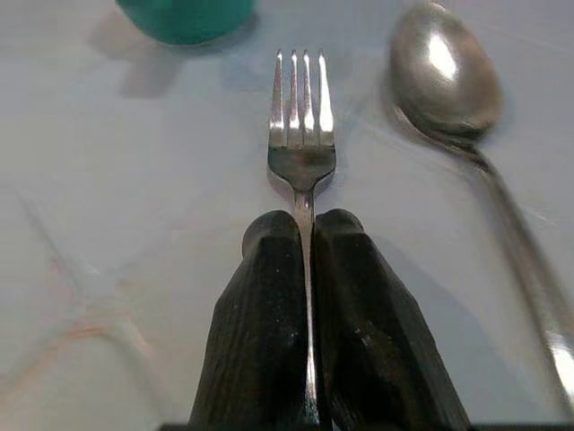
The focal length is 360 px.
what is distance between the point at x=308, y=409 and the steel fork at x=302, y=145
(Unit: mm) Return JSON.

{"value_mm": 83}

what is distance between the point at x=506, y=135 and the steel spoon at x=446, y=74
(Unit: mm) Return JSON.

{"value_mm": 28}

what is distance between the point at x=522, y=74 and the point at x=26, y=333
(Unit: mm) Return JSON.

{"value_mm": 180}

what is distance between the point at x=406, y=221 and the point at x=501, y=329
(Unit: mm) Return JSON.

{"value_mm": 36}

what depth is the point at x=406, y=221 at
(Unit: mm) Return JSON.

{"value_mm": 105}

distance from camera to the steel spoon at x=446, y=74, in mm? Return JSON.

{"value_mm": 121}

What's the camera depth reading for the steel fork at x=302, y=145, in mm? Return JSON.

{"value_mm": 126}

The point at x=522, y=74 further away than the point at x=458, y=316? Return JSON.

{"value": true}

